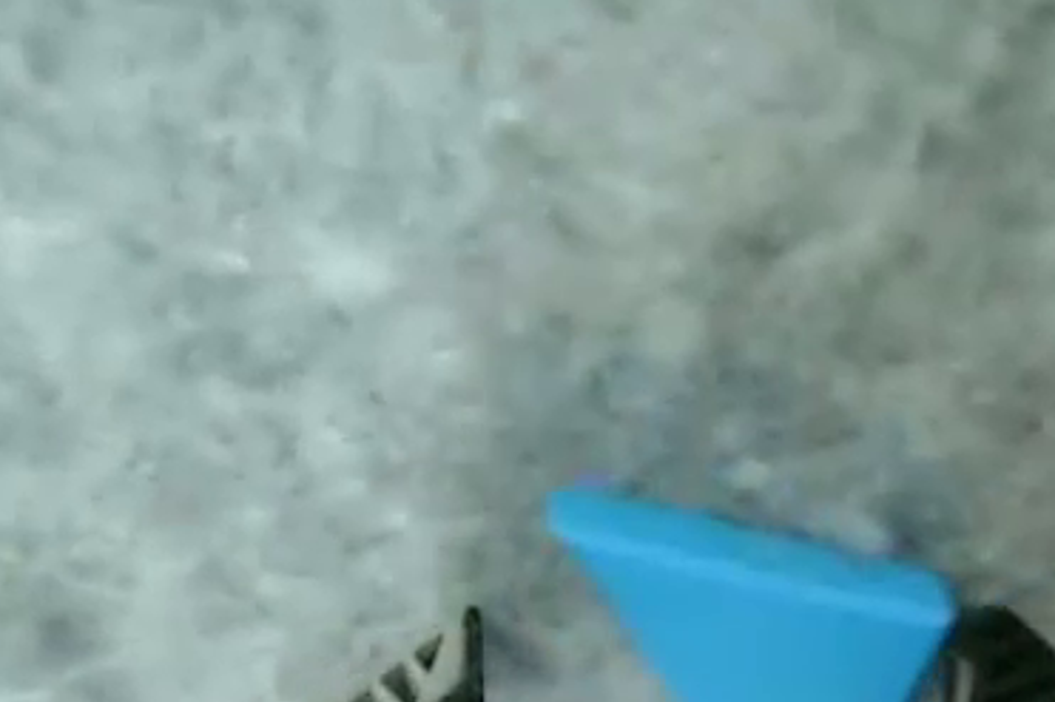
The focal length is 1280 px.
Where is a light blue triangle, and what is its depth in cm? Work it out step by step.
Location: (763, 646)
Opposite edges: (672, 694), (865, 558)
Span in the image = √((865 − 672)² + (694 − 558)²) = 236 px
Real span ≈ 2.2 cm
Distance from the camera = focal length × real span / span in the image = 1280 × 2.2 / 236 = 11.9 cm
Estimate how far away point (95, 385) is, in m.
0.103
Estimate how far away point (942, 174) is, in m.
0.096
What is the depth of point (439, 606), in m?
0.115
